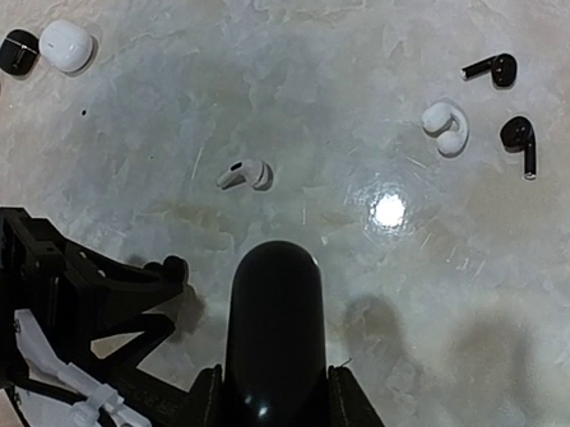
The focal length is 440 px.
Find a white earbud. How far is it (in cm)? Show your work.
Pixel: (444, 121)
Edge pixels: (432, 104), (463, 150)
Apparent size = sqrt((463 - 432)**2 + (150 - 104)**2) = 55 px
Actual size ~ 2.9 cm
Distance = focal length * actual size / apparent size = 440 * 2.9 / 55 = 23.2 cm
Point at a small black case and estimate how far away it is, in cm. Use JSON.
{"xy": [17, 56], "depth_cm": 35.6}
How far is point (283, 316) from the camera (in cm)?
9.2
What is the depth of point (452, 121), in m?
0.22
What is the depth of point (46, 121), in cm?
34.0
